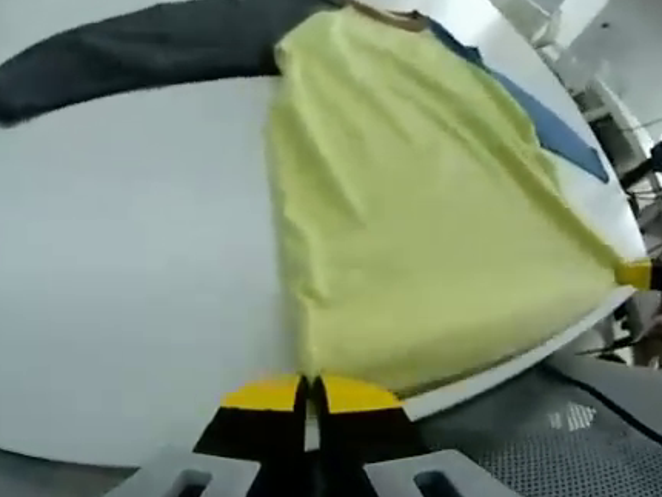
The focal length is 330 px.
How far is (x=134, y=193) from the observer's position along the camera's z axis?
14.7cm

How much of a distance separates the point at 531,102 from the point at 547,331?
36.2 centimetres

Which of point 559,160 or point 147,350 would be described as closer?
point 147,350

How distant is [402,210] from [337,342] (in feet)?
0.303

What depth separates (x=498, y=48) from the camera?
460mm

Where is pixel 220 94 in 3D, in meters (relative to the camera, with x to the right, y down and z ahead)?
(-0.072, -0.102, 0.191)

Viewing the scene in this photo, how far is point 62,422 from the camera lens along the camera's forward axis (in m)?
0.093

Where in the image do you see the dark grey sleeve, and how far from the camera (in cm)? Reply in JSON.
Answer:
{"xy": [110, 53], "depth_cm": 16.8}

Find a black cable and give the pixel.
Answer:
[635,423]

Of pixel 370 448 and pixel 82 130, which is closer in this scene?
pixel 370 448

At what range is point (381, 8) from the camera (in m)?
0.336

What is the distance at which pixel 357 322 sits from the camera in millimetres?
161

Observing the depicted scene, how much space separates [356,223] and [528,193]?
0.655 feet

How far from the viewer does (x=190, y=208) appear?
0.510 ft

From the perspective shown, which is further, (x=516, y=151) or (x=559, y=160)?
(x=559, y=160)

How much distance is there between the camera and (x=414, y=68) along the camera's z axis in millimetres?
268

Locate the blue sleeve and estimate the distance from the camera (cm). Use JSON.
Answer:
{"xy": [548, 122], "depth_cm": 39.0}

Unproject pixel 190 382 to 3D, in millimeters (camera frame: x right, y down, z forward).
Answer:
(-61, 59, 125)

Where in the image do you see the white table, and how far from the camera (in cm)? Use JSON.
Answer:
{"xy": [33, 260], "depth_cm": 11.2}

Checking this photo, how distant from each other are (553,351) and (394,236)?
0.599ft

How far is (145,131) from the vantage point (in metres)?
0.162
